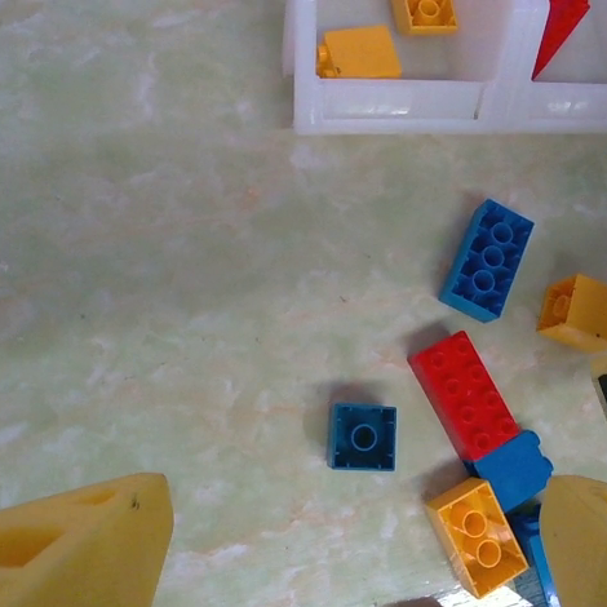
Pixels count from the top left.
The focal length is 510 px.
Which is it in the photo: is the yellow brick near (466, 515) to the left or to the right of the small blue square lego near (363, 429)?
Right.
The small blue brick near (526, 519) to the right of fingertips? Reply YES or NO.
YES.
